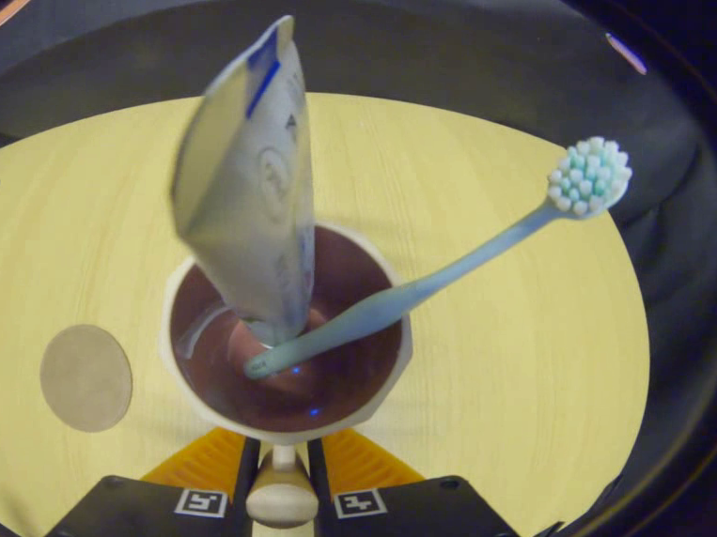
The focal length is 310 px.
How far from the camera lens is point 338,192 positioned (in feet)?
0.765

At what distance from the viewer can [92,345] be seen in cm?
13.3

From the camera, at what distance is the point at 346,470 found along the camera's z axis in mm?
84

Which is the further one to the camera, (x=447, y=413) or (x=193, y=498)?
(x=447, y=413)

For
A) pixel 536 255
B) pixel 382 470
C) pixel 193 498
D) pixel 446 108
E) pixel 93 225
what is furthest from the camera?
pixel 446 108

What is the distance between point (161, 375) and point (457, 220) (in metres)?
0.259

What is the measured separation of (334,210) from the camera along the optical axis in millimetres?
224

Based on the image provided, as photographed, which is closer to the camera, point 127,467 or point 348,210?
point 127,467

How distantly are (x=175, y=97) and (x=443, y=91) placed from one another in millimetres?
356

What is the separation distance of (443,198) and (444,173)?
40 mm

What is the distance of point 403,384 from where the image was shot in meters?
0.177

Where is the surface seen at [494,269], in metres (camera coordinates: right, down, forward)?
(0.116, 0.000, 0.234)

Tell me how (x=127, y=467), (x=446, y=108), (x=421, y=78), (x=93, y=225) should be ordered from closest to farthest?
(x=127, y=467)
(x=93, y=225)
(x=421, y=78)
(x=446, y=108)

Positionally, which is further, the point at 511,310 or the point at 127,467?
the point at 511,310

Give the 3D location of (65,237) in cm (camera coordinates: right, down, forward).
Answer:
(-23.5, -3.6, 15.7)

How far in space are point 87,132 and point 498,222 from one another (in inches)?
18.22

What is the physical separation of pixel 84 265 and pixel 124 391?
11.5 centimetres

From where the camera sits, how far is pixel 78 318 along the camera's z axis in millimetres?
136

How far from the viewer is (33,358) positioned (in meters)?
0.109

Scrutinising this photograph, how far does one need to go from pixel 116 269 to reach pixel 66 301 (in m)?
0.052

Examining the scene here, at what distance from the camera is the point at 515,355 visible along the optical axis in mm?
205

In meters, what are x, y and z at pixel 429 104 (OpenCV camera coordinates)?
(0.117, -0.260, 0.360)

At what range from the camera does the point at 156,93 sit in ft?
0.856
